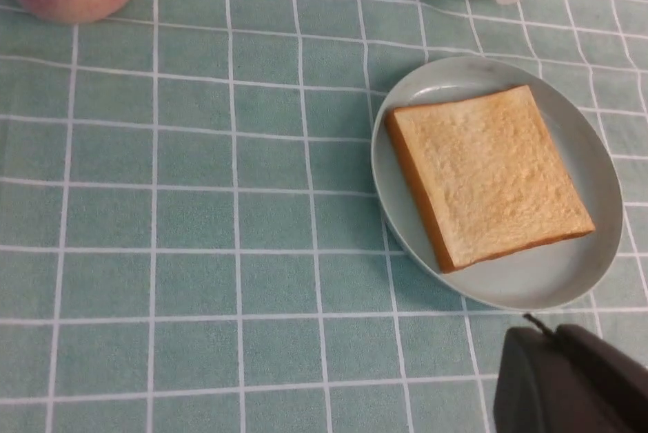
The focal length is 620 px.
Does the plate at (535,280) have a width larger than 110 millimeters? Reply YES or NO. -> YES
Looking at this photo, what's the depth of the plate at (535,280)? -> Around 41.7 centimeters
